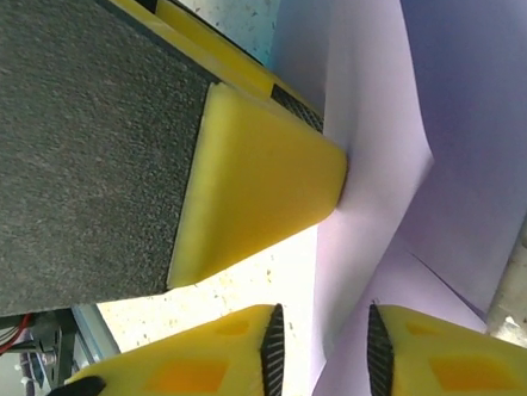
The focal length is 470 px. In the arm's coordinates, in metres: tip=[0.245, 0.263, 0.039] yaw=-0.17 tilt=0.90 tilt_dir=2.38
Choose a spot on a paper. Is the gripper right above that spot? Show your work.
Paper: at (496, 42)
Going straight down, the gripper lands at: (420, 292)
Error right in the picture ≈ 0.021 m
Error up in the picture ≈ 0.058 m
Picture right, in the arm's axes = (cos(yaw), sin(yaw)) = (cos(-0.17), sin(-0.17)) = (0.986, -0.169)
Picture up, in the arm's axes = (-sin(yaw), cos(yaw)) = (0.169, 0.986)
Move = error right × picture right + error up × picture up = 0.021 × (0.986, -0.169) + 0.058 × (0.169, 0.986) = (0.031, 0.054) m
Goal = tip + move = (0.245, 0.263) + (0.031, 0.054) = (0.276, 0.317) m
Distance to move = √(0.031² + 0.054²) = 0.062 m
Lined up (within 0.02 m)? 0.062 ≥ 0.02, so no
